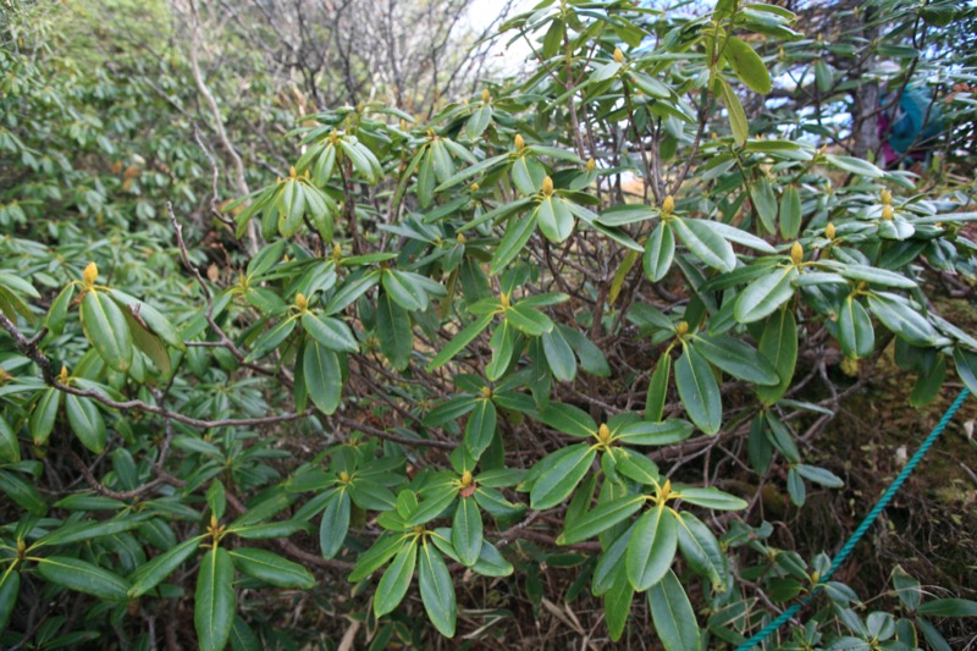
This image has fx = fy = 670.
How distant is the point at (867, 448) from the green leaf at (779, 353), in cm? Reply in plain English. The actual distance between the green leaf at (779, 353) and the point at (867, 448) is close to 64.2 cm.
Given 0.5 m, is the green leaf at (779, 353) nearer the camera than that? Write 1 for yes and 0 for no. 0
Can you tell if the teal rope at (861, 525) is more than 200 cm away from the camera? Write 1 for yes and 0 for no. 0
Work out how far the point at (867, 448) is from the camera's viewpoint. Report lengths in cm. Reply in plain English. The depth of the point at (867, 448) is 126.1 cm.
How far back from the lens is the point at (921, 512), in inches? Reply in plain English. Along the camera's viewing axis, the point at (921, 512) is 44.2 in out.
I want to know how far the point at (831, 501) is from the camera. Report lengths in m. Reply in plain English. In this image, the depth of the point at (831, 501) is roughly 1.245 m.
